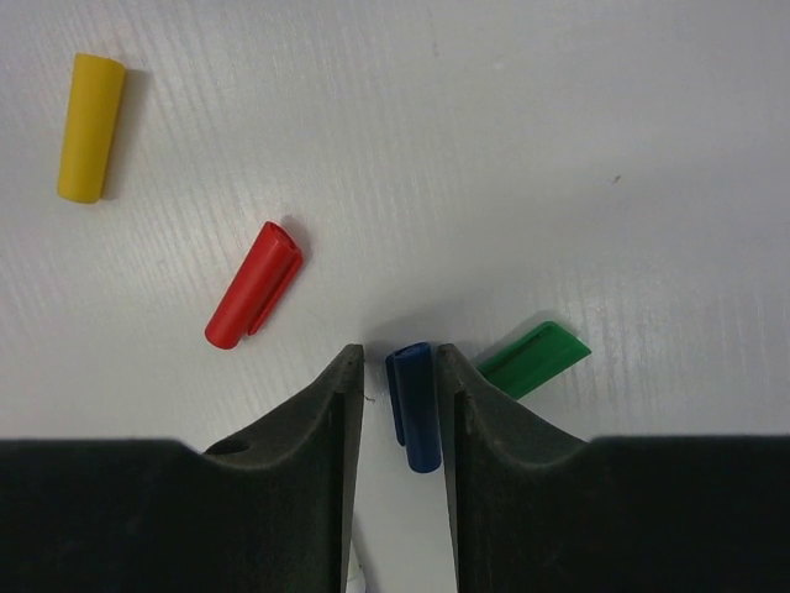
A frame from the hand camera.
Q: Moving the red cap at (273, 262) only sideways to close the gap with the yellow cap at (96, 79), does it go right or left?
A: left
Q: To slide the yellow cap at (96, 79) toward the red cap at (273, 262), which way do I push it, left or right, from the camera's view?
A: right
